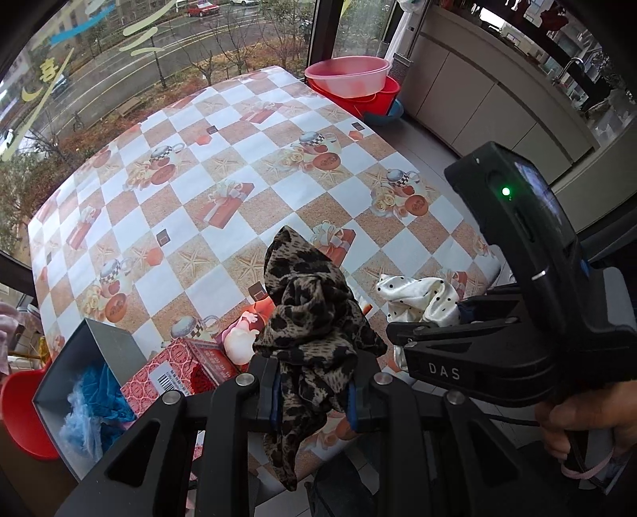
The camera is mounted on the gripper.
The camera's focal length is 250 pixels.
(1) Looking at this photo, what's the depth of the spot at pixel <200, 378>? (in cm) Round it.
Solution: The depth is 14 cm.
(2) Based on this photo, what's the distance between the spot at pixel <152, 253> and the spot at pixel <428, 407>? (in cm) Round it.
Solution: They're about 38 cm apart.
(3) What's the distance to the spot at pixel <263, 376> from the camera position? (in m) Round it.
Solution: Maybe 0.08 m.
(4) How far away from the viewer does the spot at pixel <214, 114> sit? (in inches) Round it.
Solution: 16 in from the camera.
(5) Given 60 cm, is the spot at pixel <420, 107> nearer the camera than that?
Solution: No
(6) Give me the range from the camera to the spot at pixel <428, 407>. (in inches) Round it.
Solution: Looks like 3 in.
